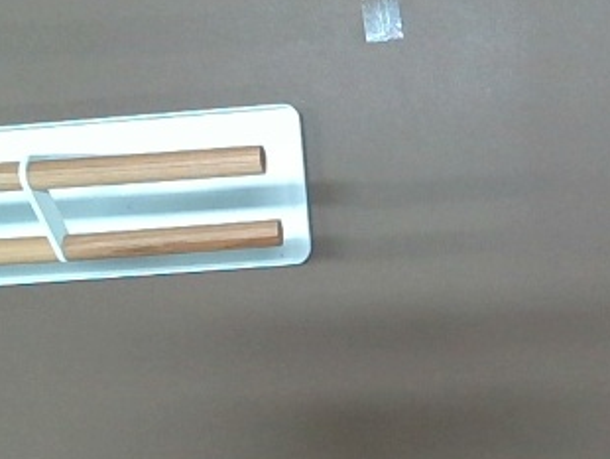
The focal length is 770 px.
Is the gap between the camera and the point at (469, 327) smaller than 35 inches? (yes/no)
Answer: yes
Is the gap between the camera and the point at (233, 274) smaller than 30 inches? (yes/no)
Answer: yes
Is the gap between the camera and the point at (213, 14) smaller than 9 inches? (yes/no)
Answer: no
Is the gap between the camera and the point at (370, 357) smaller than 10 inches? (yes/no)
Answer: no
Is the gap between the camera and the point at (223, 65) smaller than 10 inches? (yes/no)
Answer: no
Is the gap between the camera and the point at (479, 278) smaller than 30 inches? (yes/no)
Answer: yes
